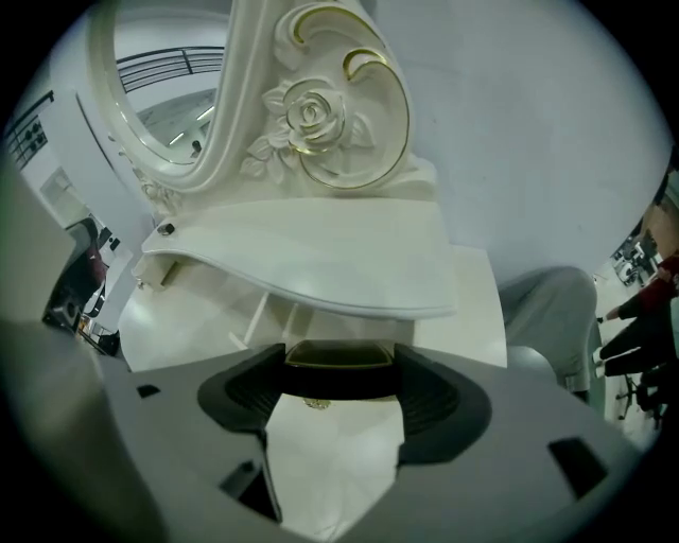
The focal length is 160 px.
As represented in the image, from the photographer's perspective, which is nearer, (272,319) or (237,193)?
(272,319)

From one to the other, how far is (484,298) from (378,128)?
0.792 ft

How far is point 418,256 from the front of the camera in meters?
0.124

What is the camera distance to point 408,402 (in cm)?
8.0

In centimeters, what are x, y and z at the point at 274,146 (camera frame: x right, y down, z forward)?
(-7.6, -14.0, 15.0)

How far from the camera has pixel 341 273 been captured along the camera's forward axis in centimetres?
12.6

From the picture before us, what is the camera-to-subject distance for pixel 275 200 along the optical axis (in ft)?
0.714

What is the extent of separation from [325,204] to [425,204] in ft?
0.387

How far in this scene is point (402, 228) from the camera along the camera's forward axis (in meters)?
0.144

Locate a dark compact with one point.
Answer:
(340, 366)

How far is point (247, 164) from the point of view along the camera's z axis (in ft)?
0.580

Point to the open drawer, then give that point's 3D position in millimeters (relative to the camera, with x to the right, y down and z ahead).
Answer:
[278, 319], at (-70, 58, 170)

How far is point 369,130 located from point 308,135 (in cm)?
5.6

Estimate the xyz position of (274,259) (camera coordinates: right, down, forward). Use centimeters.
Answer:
(-6.4, -0.9, 14.9)

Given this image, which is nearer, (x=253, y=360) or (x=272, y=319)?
(x=253, y=360)

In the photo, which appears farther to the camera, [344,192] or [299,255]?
[344,192]

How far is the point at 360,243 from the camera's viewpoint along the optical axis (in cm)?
14.1

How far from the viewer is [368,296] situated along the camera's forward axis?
111 mm

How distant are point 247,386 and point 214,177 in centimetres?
27.8
